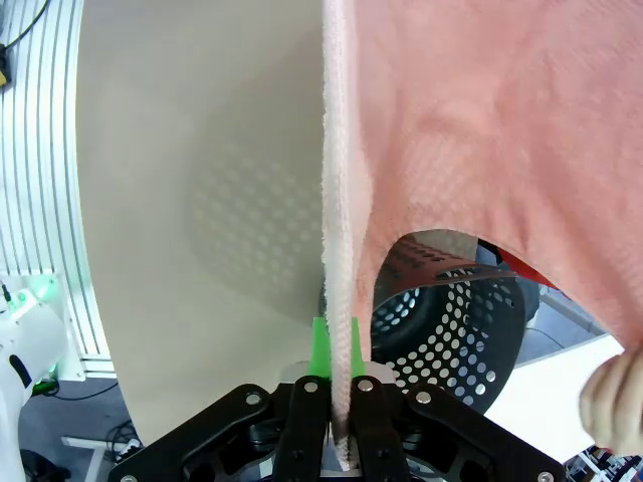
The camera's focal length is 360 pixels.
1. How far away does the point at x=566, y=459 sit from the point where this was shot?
969mm.
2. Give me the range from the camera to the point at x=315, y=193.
484mm.
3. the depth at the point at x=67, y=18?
429mm.
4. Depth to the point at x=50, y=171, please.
504mm.
